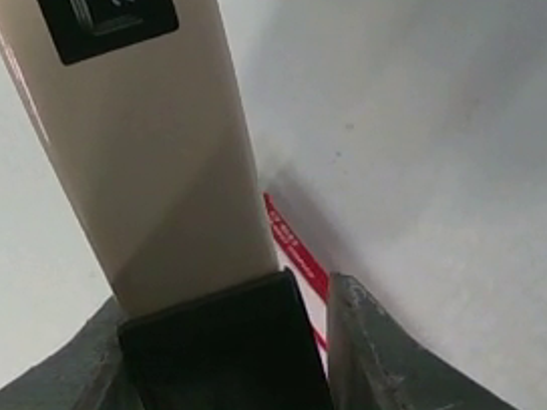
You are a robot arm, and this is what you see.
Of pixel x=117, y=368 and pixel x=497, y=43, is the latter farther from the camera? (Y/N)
Y
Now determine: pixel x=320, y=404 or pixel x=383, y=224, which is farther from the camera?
pixel x=383, y=224
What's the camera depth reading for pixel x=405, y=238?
19.0 centimeters
